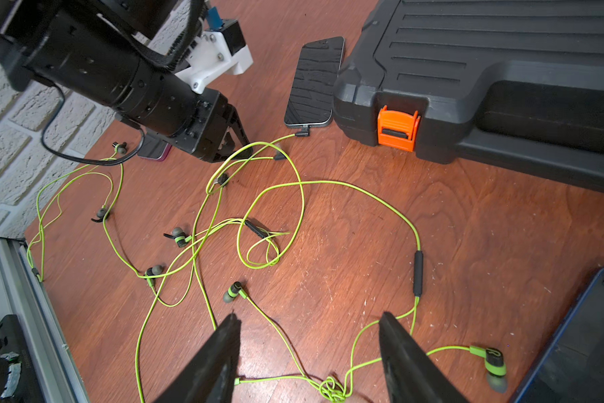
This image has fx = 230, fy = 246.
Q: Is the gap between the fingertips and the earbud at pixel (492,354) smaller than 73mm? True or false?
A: false
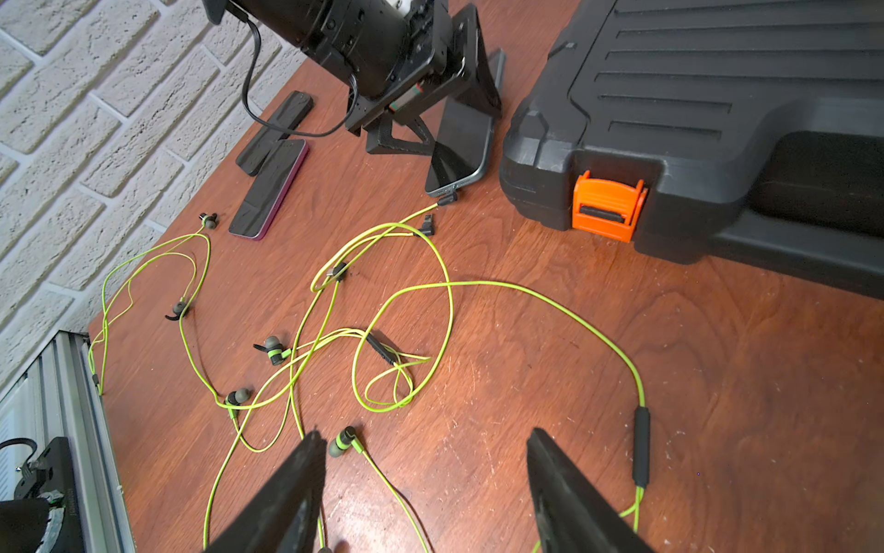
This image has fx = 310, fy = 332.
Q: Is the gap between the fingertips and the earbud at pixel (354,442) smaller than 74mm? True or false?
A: false
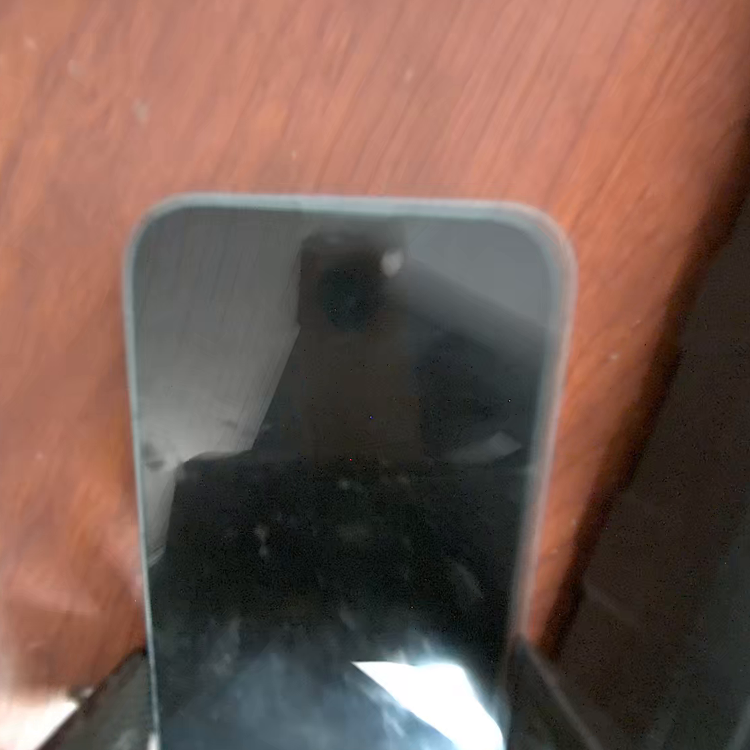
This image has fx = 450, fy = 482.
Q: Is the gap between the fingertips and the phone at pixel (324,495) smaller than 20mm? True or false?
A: false
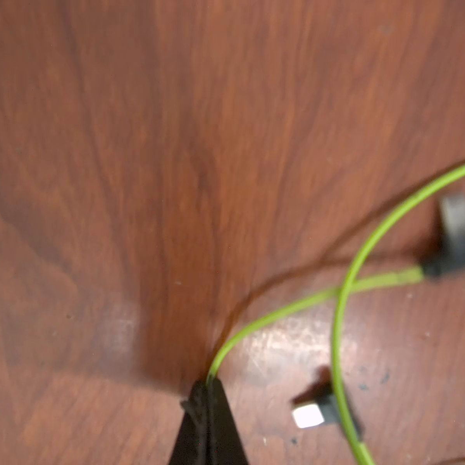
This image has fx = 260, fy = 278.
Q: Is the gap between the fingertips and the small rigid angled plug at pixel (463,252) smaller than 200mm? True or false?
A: true
